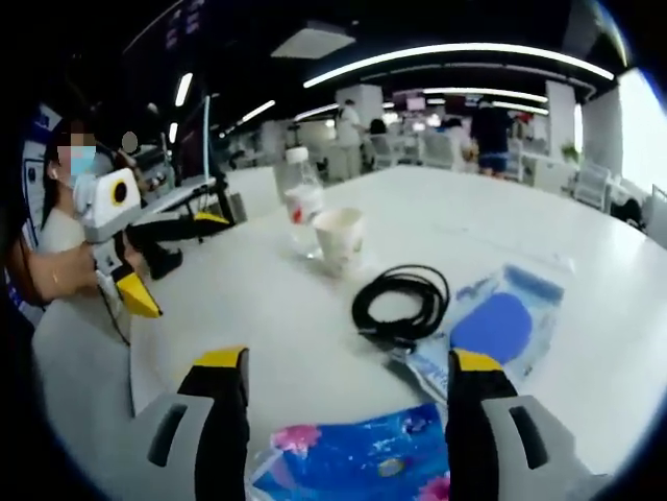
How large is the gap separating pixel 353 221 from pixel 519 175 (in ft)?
9.441

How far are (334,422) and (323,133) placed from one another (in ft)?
17.938

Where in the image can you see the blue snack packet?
(349, 459)

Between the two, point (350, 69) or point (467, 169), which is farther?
point (350, 69)

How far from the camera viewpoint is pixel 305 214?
0.322m

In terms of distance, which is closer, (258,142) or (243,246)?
(243,246)

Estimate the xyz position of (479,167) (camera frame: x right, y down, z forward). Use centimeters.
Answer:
(157.6, -101.4, 209.1)

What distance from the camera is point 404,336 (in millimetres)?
187

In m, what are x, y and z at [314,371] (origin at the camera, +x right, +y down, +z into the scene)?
(-0.029, 0.110, 0.187)

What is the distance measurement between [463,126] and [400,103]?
1332 millimetres

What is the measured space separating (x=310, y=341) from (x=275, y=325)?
0.174 ft

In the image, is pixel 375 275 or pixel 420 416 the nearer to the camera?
pixel 420 416

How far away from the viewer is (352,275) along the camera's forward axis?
309 millimetres

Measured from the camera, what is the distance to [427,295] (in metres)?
0.231

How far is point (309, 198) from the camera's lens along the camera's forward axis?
12.39 inches

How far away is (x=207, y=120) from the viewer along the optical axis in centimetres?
42.3

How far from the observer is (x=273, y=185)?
1957 mm

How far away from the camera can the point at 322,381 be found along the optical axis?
17.7 cm
